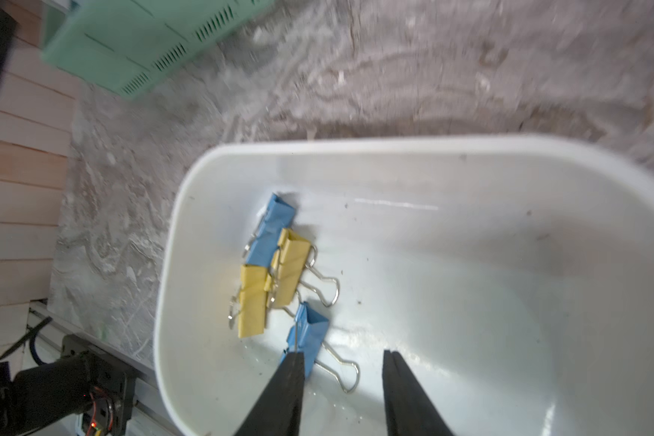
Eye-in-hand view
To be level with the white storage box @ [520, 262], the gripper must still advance 5 cm.
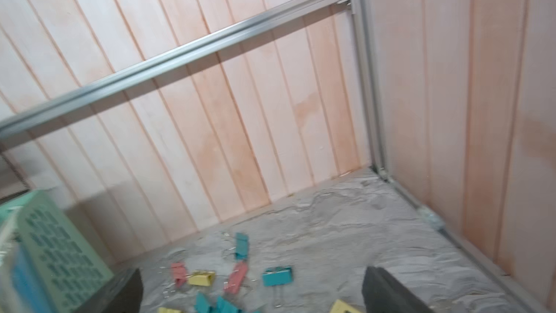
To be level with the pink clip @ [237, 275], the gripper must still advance 24 cm.
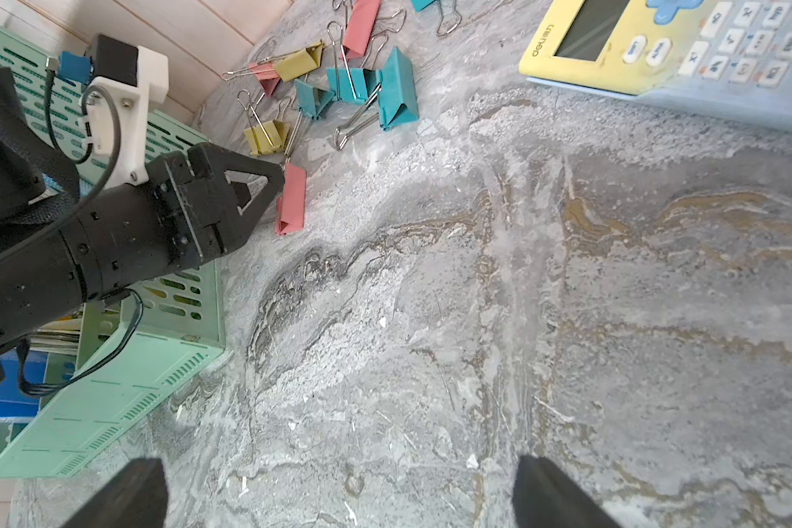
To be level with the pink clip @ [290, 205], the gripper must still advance 28 cm.
